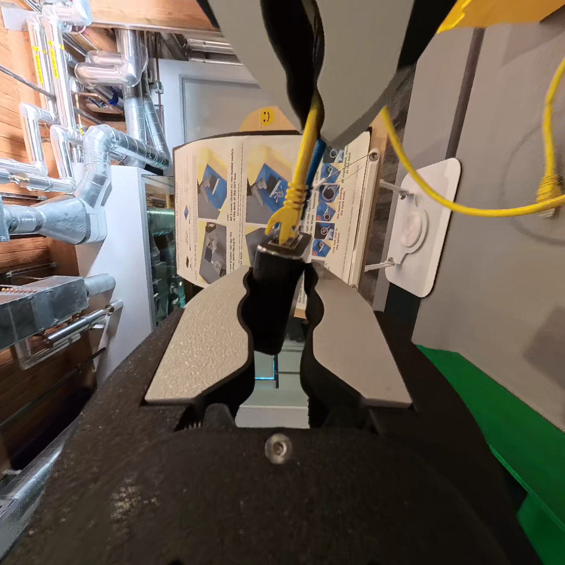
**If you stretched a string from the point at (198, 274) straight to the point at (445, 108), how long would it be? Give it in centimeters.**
Looks like 53.6 cm.

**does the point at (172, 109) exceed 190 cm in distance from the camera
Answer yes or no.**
Yes.

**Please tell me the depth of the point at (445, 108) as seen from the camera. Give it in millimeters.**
It's 390 mm away.

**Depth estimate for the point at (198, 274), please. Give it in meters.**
It's about 0.509 m away.

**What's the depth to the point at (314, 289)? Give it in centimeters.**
Maybe 10.5 cm.

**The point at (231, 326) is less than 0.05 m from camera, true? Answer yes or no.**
No.

